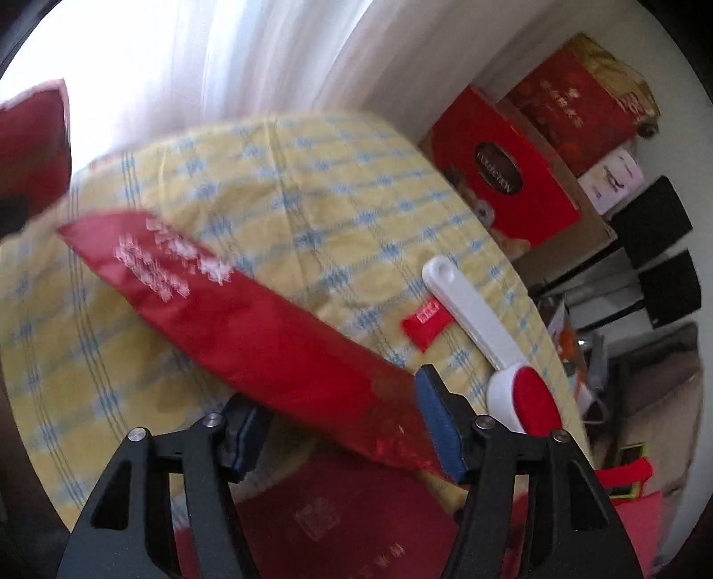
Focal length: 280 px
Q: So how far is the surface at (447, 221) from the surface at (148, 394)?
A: 21.3 centimetres
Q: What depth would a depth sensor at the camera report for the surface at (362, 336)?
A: 12.8 centimetres
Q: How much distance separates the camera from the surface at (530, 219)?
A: 41.5 centimetres
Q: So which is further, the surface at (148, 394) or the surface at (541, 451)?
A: the surface at (148, 394)
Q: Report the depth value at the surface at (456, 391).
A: 13.9 centimetres
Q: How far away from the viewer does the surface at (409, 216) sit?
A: 17.8 centimetres
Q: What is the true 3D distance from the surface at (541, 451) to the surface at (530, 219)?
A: 49.3 centimetres
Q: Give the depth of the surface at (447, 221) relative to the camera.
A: 19.5 centimetres
